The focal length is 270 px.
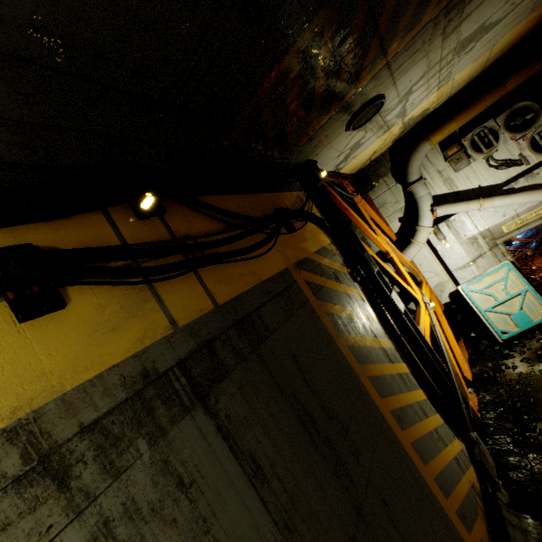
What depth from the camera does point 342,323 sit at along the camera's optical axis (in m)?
3.66

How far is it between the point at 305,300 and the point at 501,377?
729 centimetres

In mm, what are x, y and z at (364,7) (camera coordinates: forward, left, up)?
(2764, -954, 2690)

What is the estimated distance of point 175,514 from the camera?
1378 mm

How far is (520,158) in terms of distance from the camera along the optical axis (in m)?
7.88

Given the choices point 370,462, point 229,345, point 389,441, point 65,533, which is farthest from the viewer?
point 389,441

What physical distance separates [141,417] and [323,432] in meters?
1.61

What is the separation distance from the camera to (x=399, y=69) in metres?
4.49

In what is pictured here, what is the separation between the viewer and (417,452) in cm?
337

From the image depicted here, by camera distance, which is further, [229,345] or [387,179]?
[387,179]

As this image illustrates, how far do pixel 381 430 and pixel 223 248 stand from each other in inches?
105

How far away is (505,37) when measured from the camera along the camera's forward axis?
609cm

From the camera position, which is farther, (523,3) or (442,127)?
(442,127)

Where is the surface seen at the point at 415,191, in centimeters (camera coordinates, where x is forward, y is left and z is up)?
(884, -471, 258)

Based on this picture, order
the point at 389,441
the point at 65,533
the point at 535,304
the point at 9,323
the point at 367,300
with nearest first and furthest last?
the point at 65,533
the point at 9,323
the point at 389,441
the point at 367,300
the point at 535,304

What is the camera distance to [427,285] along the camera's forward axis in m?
9.52

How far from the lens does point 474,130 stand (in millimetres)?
7777

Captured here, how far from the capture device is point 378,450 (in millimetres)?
2844

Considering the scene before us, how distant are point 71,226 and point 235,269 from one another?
1.33 meters

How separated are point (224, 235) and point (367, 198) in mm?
8623

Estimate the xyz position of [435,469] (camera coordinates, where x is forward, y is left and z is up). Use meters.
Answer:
(3.49, -2.12, -2.56)

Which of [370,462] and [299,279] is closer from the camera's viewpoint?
[370,462]

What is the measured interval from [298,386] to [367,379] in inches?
54.3
